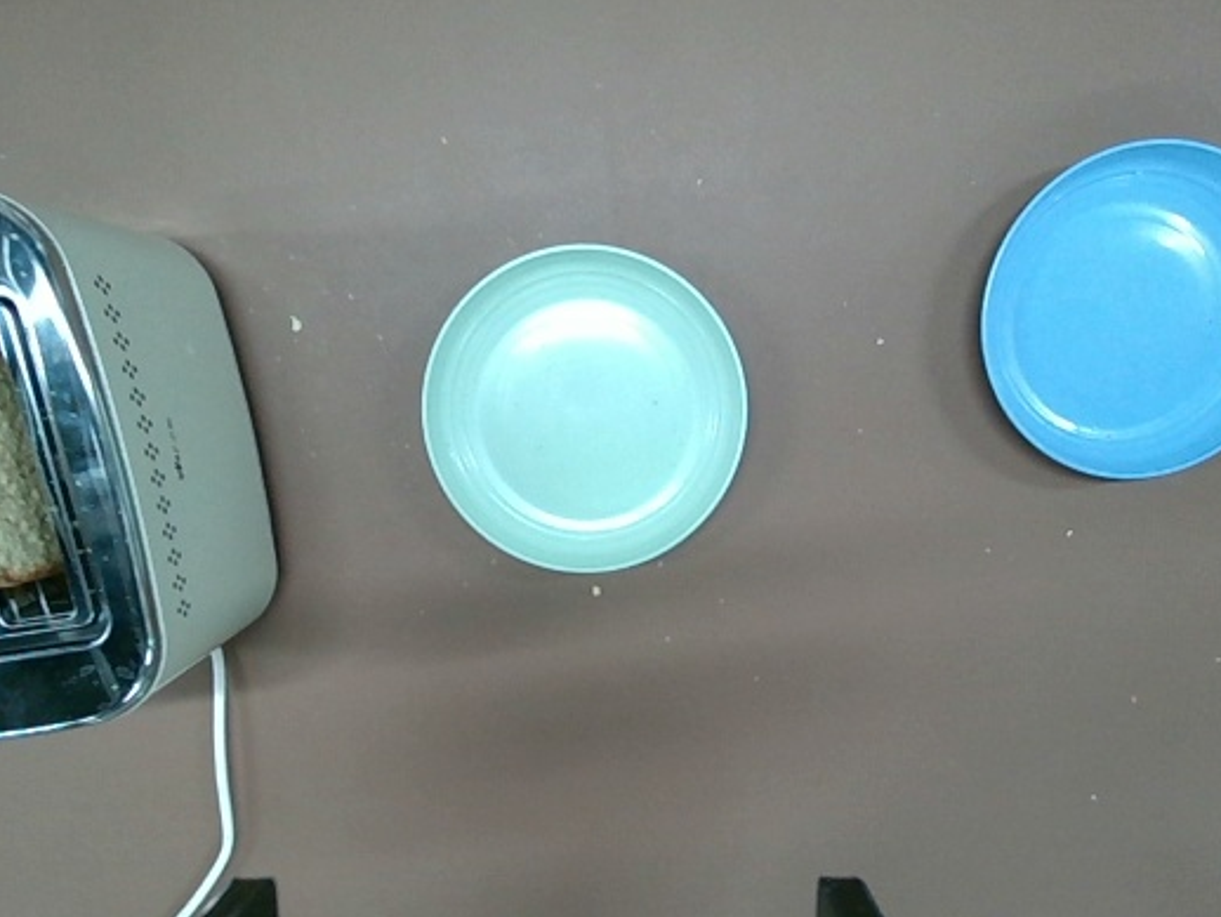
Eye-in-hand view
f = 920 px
Edge to edge, how wide is the pale green plate at <583, 406> (mm)? 199mm
Give the depth of the pale green plate at <583, 406> relative to the camera. (in mm) 573mm
What is the Euclidean distance between the empty blue plate at <1144, 307> and the toaster at <180, 449> (mm)? 566mm
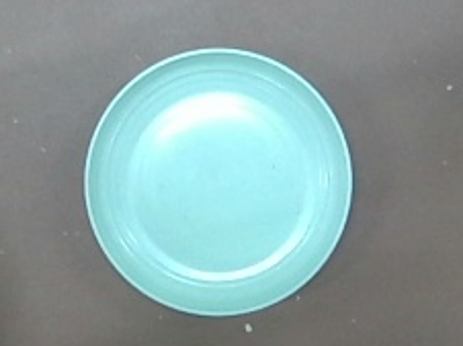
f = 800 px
Give the depth of the pale green plate at <220, 181> relative to the camera. (in mm) 607mm
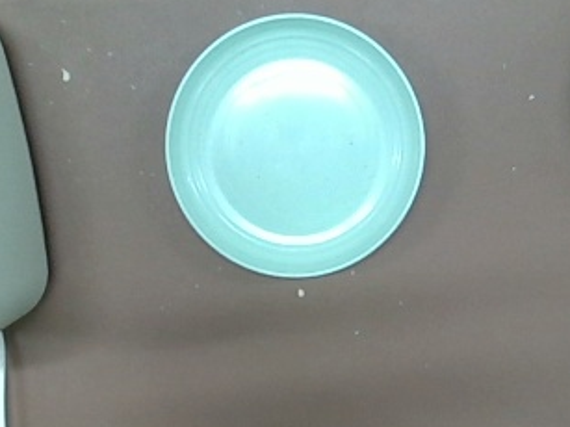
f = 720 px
Give the depth of the pale green plate at <296, 145> relative to the camera. (in mm) 567mm
